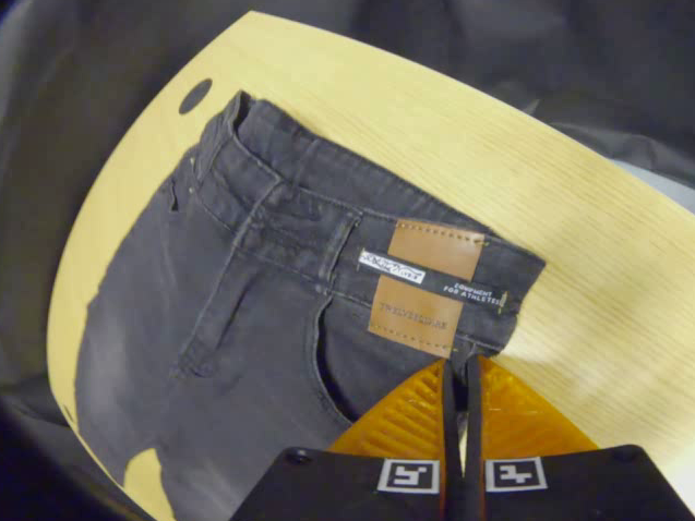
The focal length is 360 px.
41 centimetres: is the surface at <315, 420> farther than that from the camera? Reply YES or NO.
NO.

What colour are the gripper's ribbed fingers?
Orange

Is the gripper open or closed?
Closed, or nearly so

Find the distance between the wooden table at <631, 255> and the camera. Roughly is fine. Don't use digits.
Twelve centimetres.

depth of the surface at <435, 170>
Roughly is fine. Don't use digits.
Seventeen centimetres.

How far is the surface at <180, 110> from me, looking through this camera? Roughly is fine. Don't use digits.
Thirty-seven centimetres.

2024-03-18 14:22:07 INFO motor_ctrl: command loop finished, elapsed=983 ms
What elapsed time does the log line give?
983 ms

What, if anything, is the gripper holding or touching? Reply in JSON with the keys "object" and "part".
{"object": "dark jeans", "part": "edge near the waistband"}

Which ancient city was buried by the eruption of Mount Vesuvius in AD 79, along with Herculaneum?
Pompeii was buried by the eruption along with Herculaneum.

